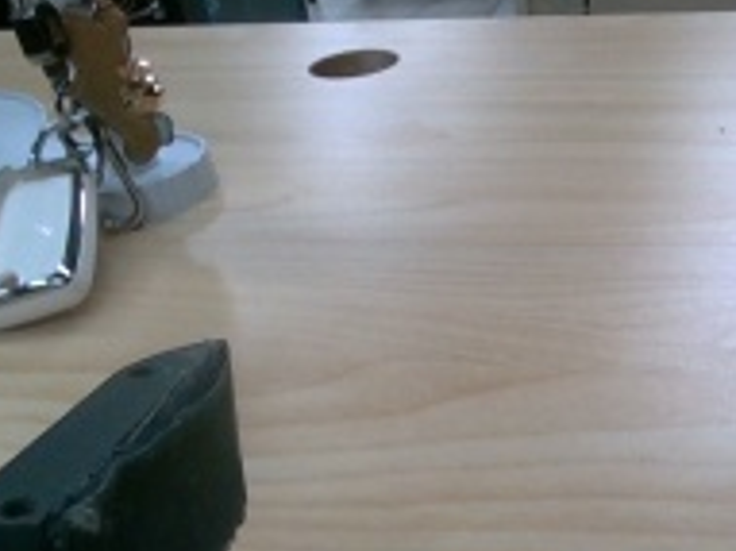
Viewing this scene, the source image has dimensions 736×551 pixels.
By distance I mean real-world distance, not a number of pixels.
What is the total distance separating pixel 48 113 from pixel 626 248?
0.330 metres

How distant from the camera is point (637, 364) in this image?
21.5 cm

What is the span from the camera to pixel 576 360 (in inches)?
8.68

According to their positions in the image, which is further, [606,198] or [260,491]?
[606,198]

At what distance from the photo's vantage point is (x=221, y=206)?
343 mm

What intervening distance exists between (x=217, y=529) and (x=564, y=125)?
0.997 feet

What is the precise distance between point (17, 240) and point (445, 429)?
161mm

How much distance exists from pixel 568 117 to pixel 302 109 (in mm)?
133

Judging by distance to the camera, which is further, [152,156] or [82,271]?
[152,156]

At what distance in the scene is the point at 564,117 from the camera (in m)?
0.370

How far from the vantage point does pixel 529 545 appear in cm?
17.0

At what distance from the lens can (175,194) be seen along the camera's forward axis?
0.340 metres

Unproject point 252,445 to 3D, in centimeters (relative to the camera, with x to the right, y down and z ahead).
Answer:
(-2.8, 4.3, 21.5)

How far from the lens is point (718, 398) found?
19.7 centimetres

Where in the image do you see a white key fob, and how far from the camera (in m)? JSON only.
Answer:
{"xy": [36, 240], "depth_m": 0.287}

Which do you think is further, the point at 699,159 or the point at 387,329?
the point at 699,159

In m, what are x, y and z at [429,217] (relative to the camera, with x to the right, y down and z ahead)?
(0.023, -0.021, 0.307)

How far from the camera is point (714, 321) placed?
0.224m
